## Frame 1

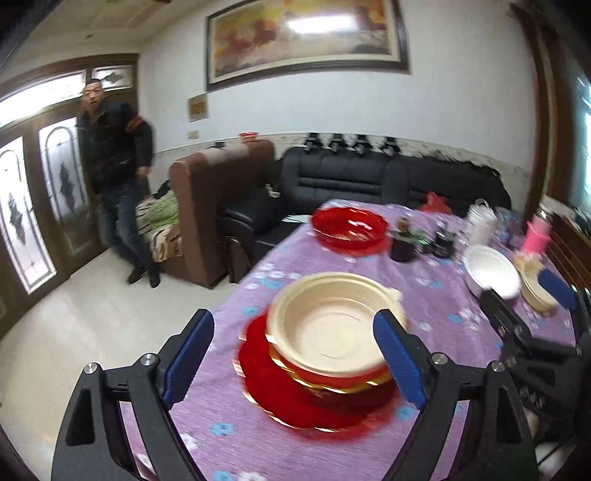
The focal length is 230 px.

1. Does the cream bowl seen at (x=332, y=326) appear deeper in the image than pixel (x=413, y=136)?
No.
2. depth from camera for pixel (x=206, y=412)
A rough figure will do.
~20 centimetres.
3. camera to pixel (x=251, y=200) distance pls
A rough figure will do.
~150 centimetres.
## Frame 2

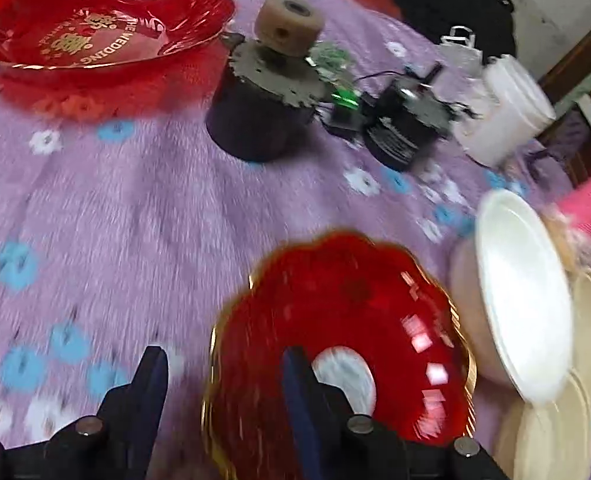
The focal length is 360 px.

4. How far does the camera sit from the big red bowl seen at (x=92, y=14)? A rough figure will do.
~21 centimetres.
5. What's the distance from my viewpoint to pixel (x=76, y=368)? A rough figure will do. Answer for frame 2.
~12 centimetres.
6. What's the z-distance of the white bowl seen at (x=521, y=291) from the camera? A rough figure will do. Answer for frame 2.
~25 centimetres.
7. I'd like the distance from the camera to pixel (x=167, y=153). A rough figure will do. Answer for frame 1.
~235 centimetres.
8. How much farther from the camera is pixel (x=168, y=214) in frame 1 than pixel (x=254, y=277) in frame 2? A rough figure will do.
158 centimetres.
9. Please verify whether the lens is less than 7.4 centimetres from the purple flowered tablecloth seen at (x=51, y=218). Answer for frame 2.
No.
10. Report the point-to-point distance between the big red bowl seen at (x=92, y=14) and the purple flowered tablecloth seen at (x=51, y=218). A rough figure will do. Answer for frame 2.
~19 centimetres.
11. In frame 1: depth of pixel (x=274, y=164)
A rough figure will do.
~172 centimetres.
